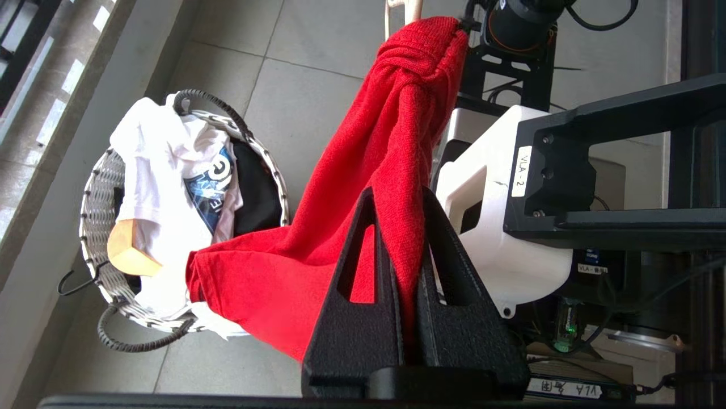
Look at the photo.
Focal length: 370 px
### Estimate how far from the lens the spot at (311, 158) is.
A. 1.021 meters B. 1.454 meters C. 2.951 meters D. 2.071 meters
A. 1.021 meters

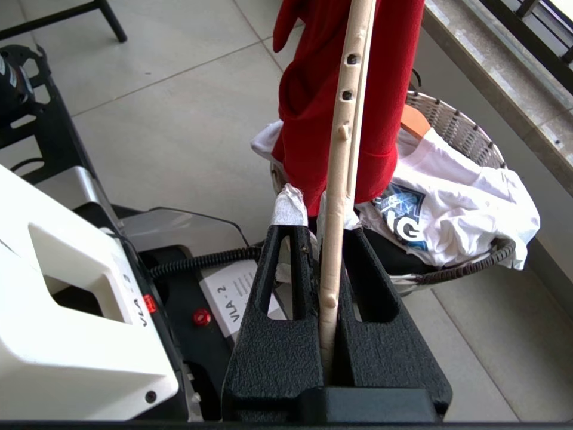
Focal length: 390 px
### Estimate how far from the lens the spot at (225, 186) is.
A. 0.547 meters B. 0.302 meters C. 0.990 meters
C. 0.990 meters

